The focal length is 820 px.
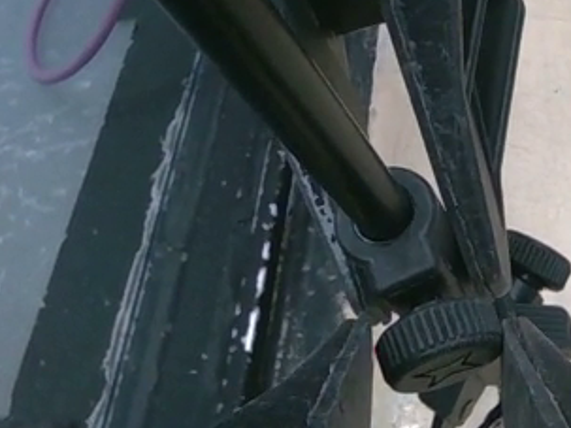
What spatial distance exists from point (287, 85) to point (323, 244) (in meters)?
0.271

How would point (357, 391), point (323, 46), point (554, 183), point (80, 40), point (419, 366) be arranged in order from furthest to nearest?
point (80, 40)
point (554, 183)
point (323, 46)
point (419, 366)
point (357, 391)

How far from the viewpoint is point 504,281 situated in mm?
157

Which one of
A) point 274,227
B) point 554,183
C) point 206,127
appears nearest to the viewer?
point 554,183

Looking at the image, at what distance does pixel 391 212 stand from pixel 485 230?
25 millimetres

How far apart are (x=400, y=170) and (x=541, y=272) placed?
6.3cm

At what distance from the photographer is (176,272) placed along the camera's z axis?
38.7 cm

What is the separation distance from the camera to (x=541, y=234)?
32.1cm

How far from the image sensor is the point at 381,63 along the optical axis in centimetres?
40.4

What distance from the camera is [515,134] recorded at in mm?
348

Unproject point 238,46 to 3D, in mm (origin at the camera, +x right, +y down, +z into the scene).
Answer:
(-5, -19, 95)

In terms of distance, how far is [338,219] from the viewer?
5.77 inches

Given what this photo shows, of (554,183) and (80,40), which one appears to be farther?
(80,40)

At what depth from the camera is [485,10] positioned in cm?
16.8

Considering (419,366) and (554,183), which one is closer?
(419,366)

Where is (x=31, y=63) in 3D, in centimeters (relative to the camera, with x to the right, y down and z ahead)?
(-14.5, -8.9, 50.6)

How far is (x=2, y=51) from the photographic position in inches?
20.73

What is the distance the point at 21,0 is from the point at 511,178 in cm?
35.3

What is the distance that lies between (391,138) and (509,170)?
0.062 m

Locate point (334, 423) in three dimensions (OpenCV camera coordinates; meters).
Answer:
(0.006, 0.023, 0.094)

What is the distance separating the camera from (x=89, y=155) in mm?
446

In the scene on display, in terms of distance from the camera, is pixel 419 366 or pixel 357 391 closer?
pixel 357 391

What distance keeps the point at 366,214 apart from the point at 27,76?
41.1cm
